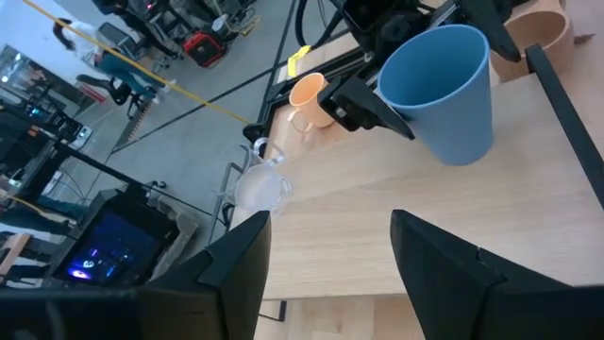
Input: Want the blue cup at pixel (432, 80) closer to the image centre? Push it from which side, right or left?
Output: right
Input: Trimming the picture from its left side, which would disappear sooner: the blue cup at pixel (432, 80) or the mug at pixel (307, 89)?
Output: the mug
